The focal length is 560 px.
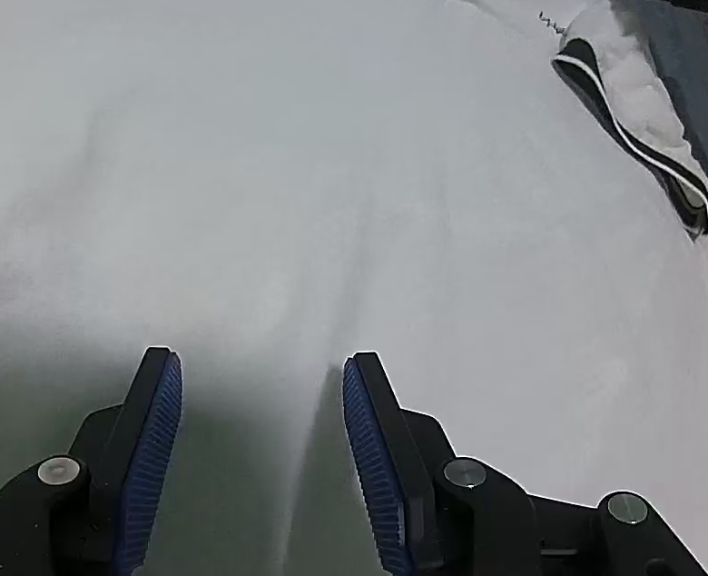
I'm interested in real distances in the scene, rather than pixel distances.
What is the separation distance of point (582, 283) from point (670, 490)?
109 millimetres

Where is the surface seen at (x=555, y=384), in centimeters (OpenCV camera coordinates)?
(7.2, 3.5, 18.8)

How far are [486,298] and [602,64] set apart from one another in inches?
9.00

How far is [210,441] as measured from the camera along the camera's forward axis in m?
0.12

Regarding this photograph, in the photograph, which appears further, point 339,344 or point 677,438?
point 677,438

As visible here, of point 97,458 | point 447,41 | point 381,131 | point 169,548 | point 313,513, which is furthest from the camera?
point 447,41

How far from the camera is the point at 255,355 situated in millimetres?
131

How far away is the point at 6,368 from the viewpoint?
3.85 inches

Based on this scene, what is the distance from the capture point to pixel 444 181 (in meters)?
0.19

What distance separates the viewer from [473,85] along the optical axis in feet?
0.73

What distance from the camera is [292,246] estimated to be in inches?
5.77

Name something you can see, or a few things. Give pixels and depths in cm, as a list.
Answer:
- white polo shirt [122,97]: 13.1 cm

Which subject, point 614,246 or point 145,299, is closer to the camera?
point 145,299

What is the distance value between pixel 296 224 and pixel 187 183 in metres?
0.03

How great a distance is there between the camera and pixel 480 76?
0.754 feet

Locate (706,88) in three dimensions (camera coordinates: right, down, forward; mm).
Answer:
(429, -211, 536)

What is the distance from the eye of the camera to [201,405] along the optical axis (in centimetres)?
12.1

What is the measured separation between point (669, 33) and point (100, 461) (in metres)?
0.70
